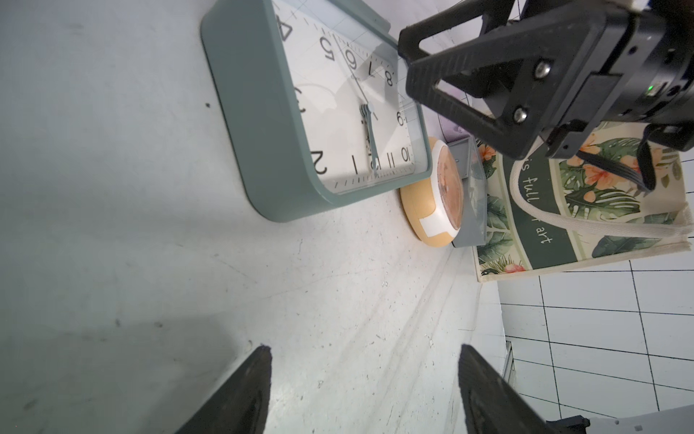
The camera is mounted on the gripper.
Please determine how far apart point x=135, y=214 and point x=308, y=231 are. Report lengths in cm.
7.5 cm

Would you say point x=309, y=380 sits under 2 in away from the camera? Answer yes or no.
no

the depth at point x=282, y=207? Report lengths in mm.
106 mm

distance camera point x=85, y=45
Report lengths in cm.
7.5 cm

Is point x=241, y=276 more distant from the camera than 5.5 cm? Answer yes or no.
yes

